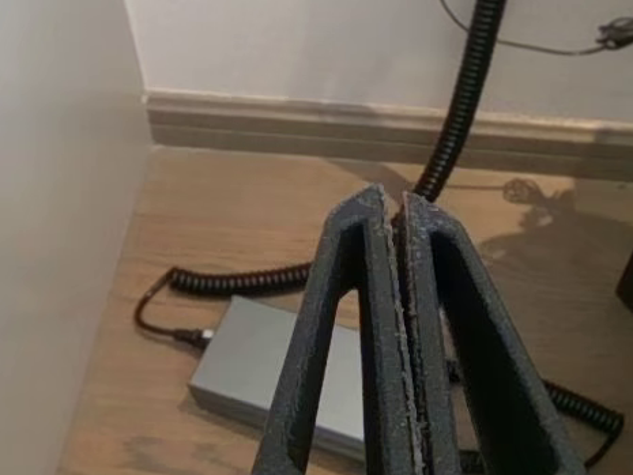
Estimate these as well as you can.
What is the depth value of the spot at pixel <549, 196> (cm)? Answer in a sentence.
In this image, the depth of the spot at pixel <549, 196> is roughly 102.0 centimeters.
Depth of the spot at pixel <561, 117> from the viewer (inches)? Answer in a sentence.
Relative to the camera, the spot at pixel <561, 117> sits at a depth of 37.3 inches.
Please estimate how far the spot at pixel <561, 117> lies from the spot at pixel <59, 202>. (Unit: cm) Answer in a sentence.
The real-world distance between the spot at pixel <561, 117> and the spot at pixel <59, 202> is approximately 52.6 centimeters.
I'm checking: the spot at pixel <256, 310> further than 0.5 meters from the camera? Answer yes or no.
Yes.
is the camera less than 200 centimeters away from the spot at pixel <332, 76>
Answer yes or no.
Yes.
